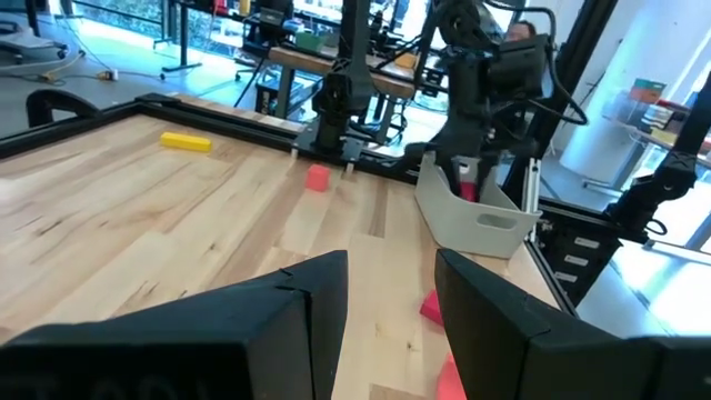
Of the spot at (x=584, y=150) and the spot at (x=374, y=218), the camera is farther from the spot at (x=584, y=150).
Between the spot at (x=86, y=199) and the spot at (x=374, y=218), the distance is 0.37 m.
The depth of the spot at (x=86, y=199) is 0.42 m.
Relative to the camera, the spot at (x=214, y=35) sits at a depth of 4.22 m.
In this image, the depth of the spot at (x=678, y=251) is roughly 3.06 m.
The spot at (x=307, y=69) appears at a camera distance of 1.91 m.
